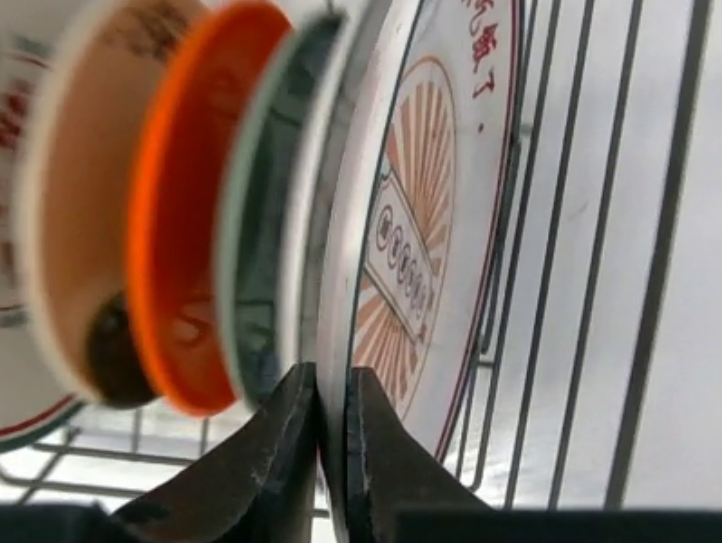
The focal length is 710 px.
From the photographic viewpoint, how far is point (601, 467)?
365 millimetres

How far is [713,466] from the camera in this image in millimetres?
372

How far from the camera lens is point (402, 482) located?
0.084 meters

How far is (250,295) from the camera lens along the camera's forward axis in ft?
0.675

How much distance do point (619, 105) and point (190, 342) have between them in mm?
244

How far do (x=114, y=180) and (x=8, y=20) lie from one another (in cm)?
6.1

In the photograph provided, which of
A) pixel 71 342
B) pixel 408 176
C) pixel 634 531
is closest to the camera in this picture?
pixel 634 531

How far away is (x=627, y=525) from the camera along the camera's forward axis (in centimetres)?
3.3

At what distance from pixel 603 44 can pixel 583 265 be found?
0.108 meters

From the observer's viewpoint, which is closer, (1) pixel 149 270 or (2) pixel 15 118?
(1) pixel 149 270

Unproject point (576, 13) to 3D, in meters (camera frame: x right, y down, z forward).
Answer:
(0.104, -0.124, 0.344)

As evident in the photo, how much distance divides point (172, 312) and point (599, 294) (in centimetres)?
22.8

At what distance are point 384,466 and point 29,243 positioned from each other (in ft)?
0.471

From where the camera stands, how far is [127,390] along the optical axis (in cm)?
24.2

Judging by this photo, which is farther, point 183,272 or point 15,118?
point 15,118

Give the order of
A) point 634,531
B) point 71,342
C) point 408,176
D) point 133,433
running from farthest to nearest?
point 133,433
point 71,342
point 408,176
point 634,531

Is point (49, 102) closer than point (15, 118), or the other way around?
point (49, 102)

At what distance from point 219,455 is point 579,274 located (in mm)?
292

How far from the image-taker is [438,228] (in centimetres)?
22.8

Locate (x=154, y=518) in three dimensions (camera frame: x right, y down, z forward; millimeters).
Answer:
(-21, 25, 70)

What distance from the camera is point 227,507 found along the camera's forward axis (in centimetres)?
7.5

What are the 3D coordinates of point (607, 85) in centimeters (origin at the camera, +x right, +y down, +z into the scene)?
(12.0, -9.1, 34.9)

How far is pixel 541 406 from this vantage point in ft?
1.175
